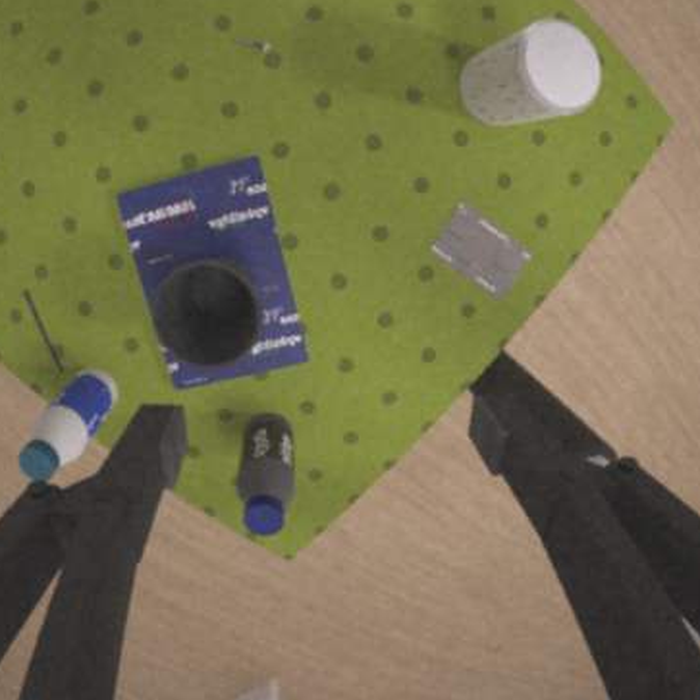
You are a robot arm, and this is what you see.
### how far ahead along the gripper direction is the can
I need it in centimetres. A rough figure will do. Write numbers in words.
eighteen centimetres

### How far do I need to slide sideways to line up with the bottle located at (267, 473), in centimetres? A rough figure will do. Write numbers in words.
left: three centimetres

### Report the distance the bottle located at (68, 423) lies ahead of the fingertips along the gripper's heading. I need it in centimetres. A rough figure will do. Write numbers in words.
nineteen centimetres

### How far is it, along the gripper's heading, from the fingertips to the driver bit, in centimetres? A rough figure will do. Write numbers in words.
twenty-nine centimetres

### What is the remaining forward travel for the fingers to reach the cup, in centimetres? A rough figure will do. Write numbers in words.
twenty-eight centimetres

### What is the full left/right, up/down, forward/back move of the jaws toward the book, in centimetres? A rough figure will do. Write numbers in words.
left: seven centimetres, up: one centimetre, forward: twenty-eight centimetres

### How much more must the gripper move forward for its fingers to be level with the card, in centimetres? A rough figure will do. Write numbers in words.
twenty-nine centimetres

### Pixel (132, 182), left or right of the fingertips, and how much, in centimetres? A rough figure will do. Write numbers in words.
left: fourteen centimetres

